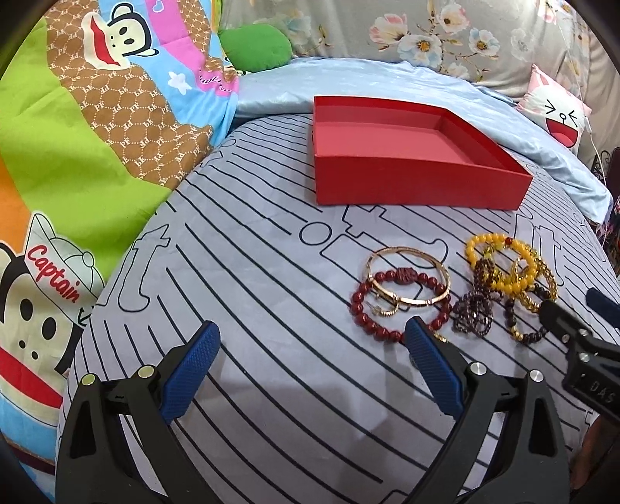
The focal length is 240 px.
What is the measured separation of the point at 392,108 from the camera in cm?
33.7

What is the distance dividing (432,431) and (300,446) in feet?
0.236

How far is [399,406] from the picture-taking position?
0.339 feet

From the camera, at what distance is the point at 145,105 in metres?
0.250

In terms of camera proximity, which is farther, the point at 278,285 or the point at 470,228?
the point at 470,228

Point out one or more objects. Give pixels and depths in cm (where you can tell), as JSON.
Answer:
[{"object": "gold bangle", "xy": [391, 254]}, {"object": "dark red bead bracelet", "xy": [364, 316]}, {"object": "cartoon monkey quilt", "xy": [77, 147]}, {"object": "empty red box", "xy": [410, 182], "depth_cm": 18.9}]

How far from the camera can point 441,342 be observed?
0.276ft

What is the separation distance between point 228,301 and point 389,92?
20.42 inches

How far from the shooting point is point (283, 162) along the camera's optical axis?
0.267 m

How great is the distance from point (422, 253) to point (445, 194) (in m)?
0.075

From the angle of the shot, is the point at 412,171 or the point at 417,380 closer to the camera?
the point at 417,380

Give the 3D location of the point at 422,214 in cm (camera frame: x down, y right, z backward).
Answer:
(-3.4, 10.2, -19.9)

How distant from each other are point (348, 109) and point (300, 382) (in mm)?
391

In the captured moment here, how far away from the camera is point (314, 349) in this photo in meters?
0.129

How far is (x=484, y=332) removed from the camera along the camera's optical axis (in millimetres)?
121

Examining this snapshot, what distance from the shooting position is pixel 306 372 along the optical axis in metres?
0.121

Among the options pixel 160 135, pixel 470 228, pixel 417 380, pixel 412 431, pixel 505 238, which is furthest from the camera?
pixel 160 135

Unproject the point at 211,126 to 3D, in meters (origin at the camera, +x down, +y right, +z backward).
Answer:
(-0.209, -0.163, -0.332)
